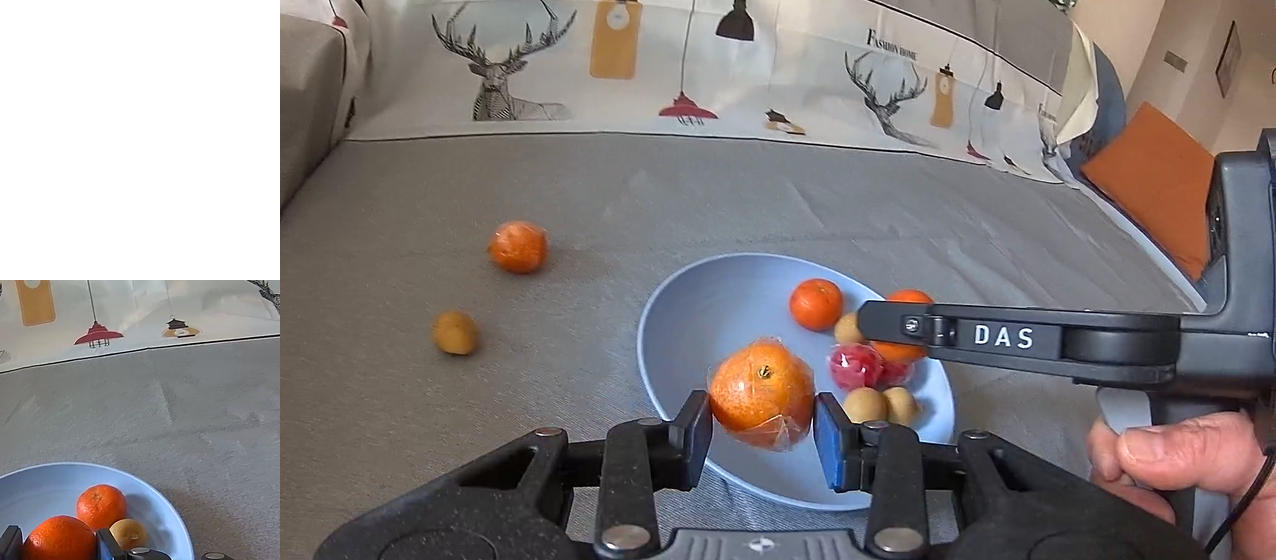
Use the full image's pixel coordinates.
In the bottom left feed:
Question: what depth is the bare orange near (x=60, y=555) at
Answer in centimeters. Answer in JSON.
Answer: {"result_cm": 11.6}

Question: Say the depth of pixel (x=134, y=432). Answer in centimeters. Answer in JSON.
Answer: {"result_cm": 35.0}

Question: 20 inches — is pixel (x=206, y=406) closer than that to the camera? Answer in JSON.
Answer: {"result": true}

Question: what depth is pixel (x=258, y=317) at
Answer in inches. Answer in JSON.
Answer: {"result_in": 22.5}

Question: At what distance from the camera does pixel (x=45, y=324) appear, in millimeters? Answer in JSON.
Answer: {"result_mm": 567}

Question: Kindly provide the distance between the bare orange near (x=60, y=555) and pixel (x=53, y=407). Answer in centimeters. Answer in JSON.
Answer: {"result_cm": 30.4}

